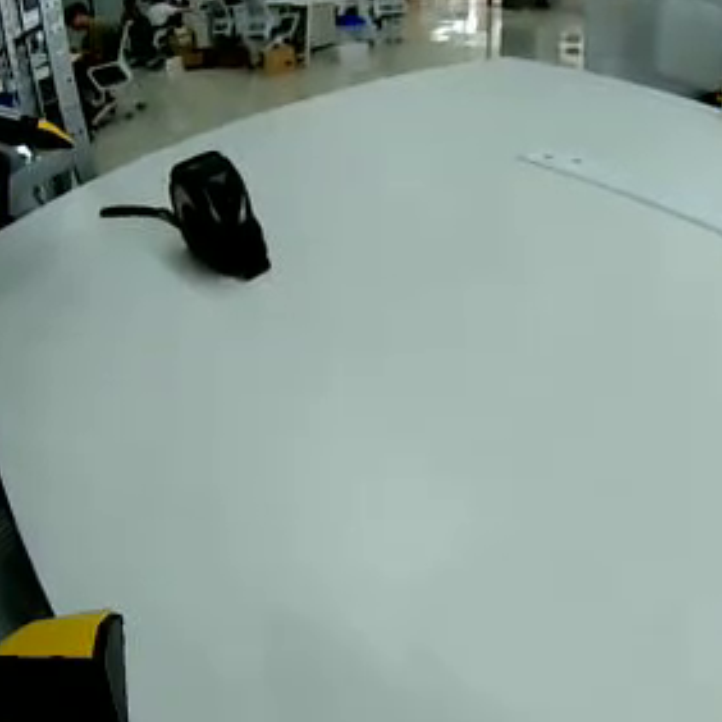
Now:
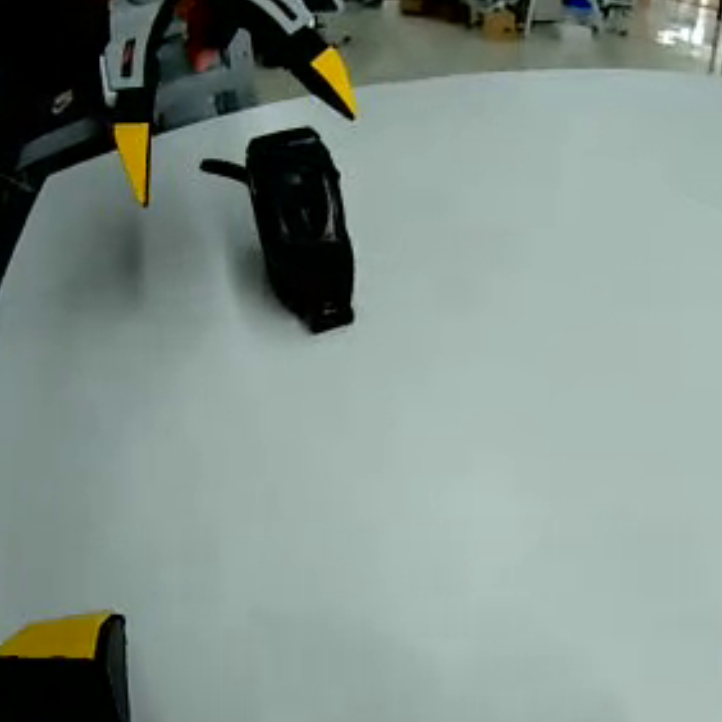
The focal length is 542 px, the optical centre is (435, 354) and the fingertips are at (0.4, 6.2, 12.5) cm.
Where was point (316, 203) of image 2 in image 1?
[236, 194]
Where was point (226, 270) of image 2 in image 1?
[161, 266]
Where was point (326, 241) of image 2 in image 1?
[243, 222]
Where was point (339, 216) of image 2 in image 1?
[247, 205]
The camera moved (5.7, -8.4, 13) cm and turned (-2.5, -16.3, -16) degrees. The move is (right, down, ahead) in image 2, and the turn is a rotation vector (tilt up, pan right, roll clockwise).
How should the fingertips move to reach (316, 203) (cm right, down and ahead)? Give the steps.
Same point in image 1: (236, 194)
Lens distortion: too large to triangulate
Depth by eye ~ 26.7 cm
Right of the camera ~ -6.1 cm
Down from the camera ~ -7.8 cm
From the fingertips = (right, down, depth) - fingertips = (-6.1, -7.8, 26.7) - (0.4, 6.2, 12.5) = (-6.5, -14.0, 14.2) cm
Between the fingers? no
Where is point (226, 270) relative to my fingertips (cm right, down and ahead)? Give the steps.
Same point in image 1: (161, 266)
Lens distortion: too large to triangulate
Depth by eye ~ 32.4 cm
Right of the camera ~ -13.3 cm
Down from the camera ~ -5.4 cm
From the fingertips = (right, down, depth) - fingertips = (-13.3, -5.4, 32.4) - (0.4, 6.2, 12.5) = (-13.7, -11.6, 19.9) cm
Between the fingers? no
